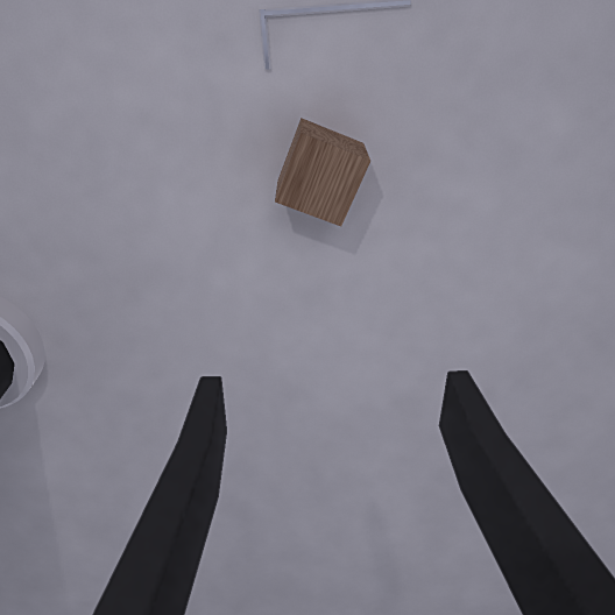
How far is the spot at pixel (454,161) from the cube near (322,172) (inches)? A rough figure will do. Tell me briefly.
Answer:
About 3in, straight-line.
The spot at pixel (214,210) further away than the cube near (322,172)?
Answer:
Yep.
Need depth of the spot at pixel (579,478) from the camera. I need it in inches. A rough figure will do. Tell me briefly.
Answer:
It's roughly 18in from the lens.
